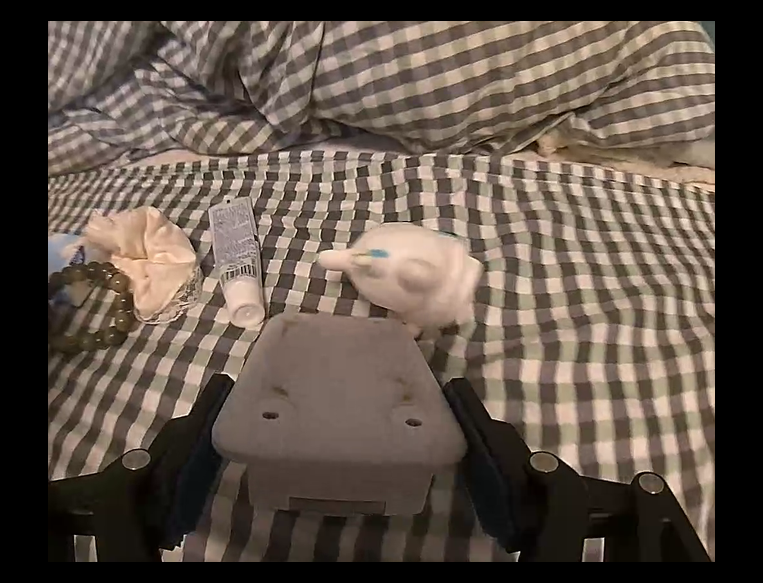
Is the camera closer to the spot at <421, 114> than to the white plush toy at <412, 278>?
no
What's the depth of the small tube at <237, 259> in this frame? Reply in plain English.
Measured from the camera, the small tube at <237, 259> is 222 mm away.
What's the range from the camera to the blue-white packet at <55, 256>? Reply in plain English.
Measured from the camera, the blue-white packet at <55, 256> is 217 mm away.
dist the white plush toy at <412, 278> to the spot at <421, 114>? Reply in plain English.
As the crow flies, the white plush toy at <412, 278> to the spot at <421, 114> is 139 mm.
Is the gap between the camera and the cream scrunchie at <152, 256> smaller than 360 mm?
yes
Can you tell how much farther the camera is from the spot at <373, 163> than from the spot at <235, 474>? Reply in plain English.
Along the optical axis, the spot at <373, 163> is offset behind the spot at <235, 474> by 124 mm.
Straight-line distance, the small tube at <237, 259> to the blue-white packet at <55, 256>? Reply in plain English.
The distance from the small tube at <237, 259> to the blue-white packet at <55, 256> is 151 mm.
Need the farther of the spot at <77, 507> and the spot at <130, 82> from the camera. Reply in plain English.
Checking the spot at <77, 507> against the spot at <130, 82>, the farther from the camera turns out to be the spot at <130, 82>.
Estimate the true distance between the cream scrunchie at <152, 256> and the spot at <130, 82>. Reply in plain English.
The distance of the cream scrunchie at <152, 256> from the spot at <130, 82> is about 230 mm.
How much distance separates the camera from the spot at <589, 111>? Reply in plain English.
The spot at <589, 111> has a depth from the camera of 265 mm.
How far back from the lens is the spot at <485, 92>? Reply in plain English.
Relative to the camera, the spot at <485, 92> sits at a depth of 235 mm.
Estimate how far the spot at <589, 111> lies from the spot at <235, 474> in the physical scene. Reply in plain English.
Between the spot at <235, 474> and the spot at <589, 111>, the distance is 341 mm.
